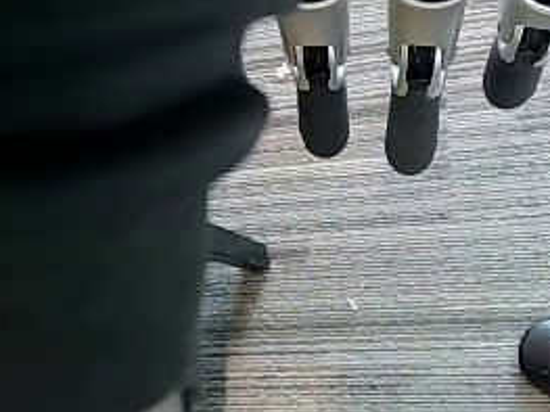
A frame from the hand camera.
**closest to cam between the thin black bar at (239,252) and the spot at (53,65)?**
Pretty sure it's the spot at (53,65).

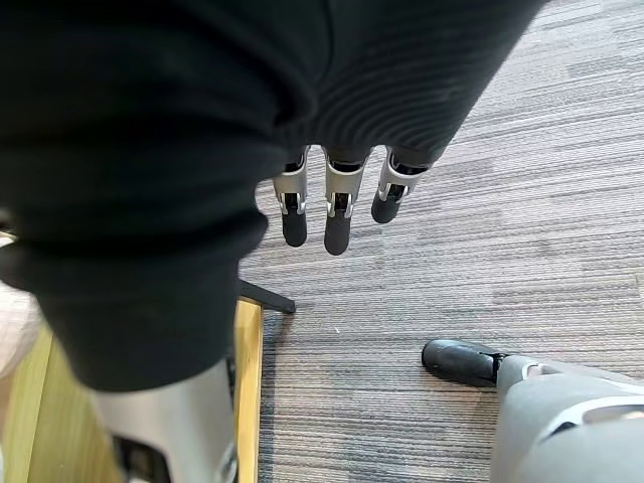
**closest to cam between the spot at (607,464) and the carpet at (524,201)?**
Pretty sure it's the spot at (607,464).

